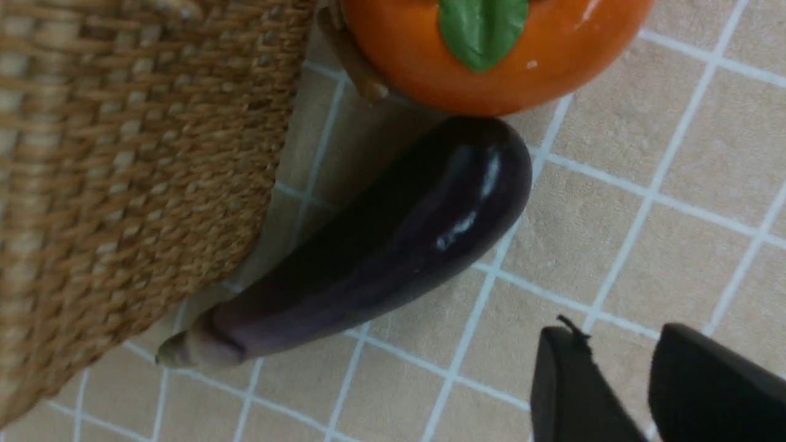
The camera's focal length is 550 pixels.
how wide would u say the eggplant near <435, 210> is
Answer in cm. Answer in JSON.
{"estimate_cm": 3.5}

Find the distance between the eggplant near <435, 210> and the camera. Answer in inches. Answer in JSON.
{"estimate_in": 6.3}

